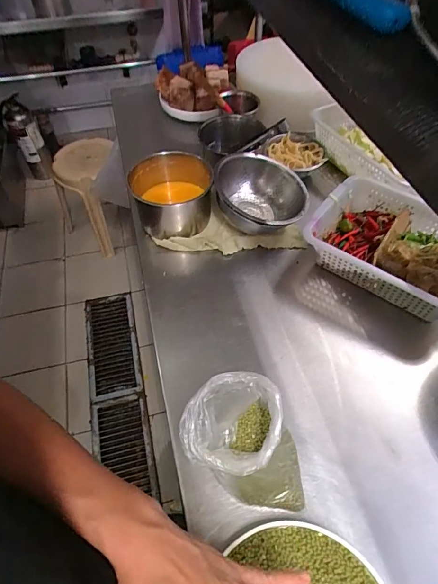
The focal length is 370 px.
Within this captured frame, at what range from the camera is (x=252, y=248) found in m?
0.797

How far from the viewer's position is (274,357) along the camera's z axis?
0.647m

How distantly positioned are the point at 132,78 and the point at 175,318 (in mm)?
2010

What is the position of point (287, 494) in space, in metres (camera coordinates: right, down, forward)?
(0.091, 0.271, 0.500)

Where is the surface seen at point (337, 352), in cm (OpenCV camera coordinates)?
(20.7, 10.5, 65.1)

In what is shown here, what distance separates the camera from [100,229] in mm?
1743

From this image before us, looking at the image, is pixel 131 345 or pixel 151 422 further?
pixel 131 345

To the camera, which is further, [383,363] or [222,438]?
[383,363]

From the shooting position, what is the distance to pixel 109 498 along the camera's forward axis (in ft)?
1.040

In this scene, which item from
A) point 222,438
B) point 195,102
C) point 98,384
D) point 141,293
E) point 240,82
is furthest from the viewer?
point 141,293

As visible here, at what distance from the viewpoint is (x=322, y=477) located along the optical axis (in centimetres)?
53.4

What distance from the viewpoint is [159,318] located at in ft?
2.279

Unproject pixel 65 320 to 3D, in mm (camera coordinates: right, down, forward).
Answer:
(-707, 133, 1713)

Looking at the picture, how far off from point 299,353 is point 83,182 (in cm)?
133.6

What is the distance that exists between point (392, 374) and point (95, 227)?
1470 mm

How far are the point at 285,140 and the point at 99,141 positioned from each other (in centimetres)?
100.2

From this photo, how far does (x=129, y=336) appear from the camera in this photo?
1.667 meters

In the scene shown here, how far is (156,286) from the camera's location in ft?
2.453

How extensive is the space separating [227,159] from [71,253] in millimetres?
1479

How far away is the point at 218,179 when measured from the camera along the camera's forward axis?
800 millimetres

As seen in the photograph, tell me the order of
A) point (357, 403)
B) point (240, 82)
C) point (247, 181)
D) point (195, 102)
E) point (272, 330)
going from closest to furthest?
point (357, 403), point (272, 330), point (247, 181), point (195, 102), point (240, 82)

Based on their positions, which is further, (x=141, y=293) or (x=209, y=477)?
(x=141, y=293)

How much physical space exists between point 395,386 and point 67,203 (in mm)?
1771
